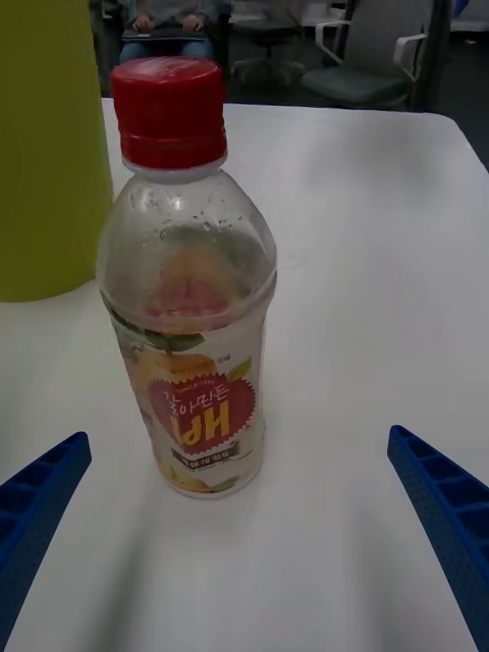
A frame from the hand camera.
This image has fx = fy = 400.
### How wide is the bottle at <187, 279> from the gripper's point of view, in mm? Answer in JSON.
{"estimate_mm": 64}

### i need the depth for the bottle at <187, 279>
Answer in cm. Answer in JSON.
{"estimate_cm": 12.8}

